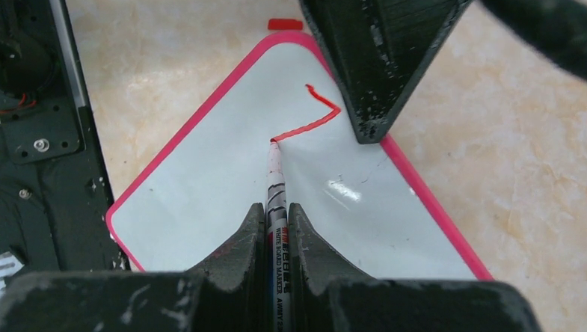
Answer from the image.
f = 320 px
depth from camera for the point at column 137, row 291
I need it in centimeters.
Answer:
3.3 cm.
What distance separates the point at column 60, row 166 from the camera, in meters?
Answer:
0.340 m.
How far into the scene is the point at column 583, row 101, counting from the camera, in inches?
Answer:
17.2 in.
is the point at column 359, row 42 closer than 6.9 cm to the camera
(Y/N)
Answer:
N.
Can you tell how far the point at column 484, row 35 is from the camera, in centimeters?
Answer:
42.2 cm.
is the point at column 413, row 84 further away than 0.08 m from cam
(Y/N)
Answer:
Y.
